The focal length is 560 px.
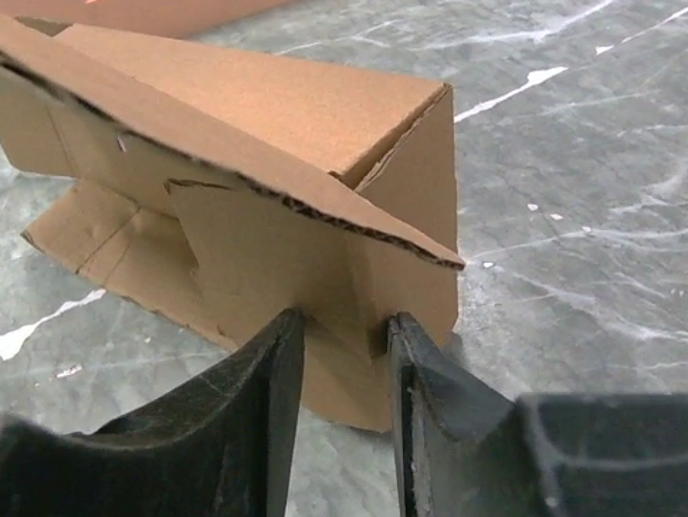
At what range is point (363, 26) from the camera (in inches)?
13.88

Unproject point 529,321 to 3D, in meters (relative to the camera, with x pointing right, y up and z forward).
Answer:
(0.068, -0.023, 0.203)

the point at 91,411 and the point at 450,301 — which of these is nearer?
the point at 450,301

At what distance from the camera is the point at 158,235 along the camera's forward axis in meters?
0.263

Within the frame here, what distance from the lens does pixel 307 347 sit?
161mm

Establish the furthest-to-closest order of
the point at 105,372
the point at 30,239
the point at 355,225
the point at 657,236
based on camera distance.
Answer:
the point at 30,239, the point at 105,372, the point at 657,236, the point at 355,225

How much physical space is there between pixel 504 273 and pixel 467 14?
7.63 inches

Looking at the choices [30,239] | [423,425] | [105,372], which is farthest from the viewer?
[30,239]

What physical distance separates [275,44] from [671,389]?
0.987 feet

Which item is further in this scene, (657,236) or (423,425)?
(657,236)

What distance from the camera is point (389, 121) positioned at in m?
0.135

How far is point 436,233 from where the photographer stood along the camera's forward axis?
0.540 ft

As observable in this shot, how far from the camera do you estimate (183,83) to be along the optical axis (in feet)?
0.564

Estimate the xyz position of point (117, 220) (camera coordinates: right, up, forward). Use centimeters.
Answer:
(-11.0, 1.8, 27.5)

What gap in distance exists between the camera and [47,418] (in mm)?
226

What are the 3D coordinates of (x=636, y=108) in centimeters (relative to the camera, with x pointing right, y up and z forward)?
(13.8, 7.1, 25.5)

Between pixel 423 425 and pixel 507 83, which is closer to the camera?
pixel 423 425

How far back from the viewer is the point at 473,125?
27.3cm

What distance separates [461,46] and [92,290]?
0.773ft

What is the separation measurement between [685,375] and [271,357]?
145 mm

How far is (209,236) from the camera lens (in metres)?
0.151

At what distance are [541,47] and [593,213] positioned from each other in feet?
0.403

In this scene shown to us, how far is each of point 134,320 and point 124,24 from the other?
236 millimetres
